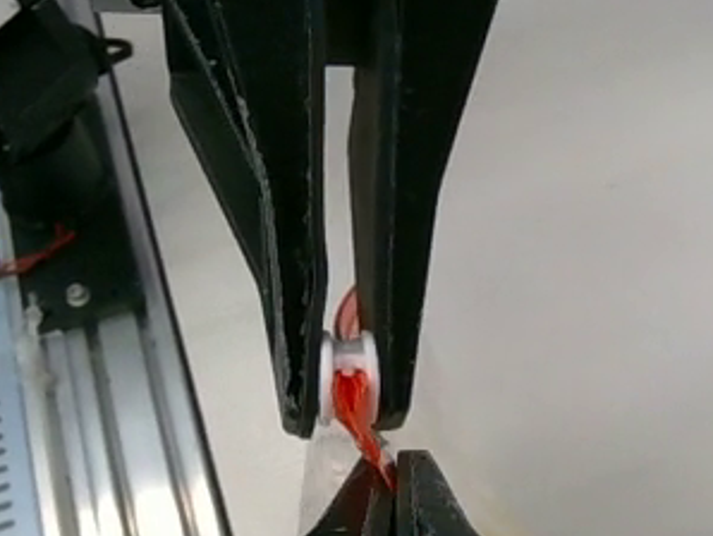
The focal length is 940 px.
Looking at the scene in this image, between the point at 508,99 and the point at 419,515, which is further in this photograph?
the point at 508,99

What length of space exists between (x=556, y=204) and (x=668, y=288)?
0.286ft

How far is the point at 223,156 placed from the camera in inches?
6.97

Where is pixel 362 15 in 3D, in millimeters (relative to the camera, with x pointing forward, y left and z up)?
(151, -1, 39)

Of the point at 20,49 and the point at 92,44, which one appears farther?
the point at 92,44

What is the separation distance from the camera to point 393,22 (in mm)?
139

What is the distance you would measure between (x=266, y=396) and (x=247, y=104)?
390mm

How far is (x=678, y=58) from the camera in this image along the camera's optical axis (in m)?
0.624

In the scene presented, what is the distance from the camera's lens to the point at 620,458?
464mm

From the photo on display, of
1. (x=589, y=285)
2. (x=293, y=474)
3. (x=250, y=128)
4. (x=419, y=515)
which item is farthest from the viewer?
(x=589, y=285)

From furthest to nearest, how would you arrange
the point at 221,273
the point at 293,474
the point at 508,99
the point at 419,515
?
the point at 508,99, the point at 221,273, the point at 293,474, the point at 419,515

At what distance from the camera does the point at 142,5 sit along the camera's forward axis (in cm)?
19.0

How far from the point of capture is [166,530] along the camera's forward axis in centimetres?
47.5

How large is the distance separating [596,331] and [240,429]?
0.202 metres

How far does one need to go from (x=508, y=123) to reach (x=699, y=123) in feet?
0.396

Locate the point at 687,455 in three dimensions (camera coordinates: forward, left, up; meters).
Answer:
(0.460, -0.168, -0.095)

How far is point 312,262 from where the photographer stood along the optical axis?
0.480 ft

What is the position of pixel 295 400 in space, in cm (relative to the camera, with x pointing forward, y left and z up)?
(15.4, 1.0, -2.2)

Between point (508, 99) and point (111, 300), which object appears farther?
point (508, 99)

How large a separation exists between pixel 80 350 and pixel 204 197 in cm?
12.6

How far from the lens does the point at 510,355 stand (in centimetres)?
50.8

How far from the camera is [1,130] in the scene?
504mm
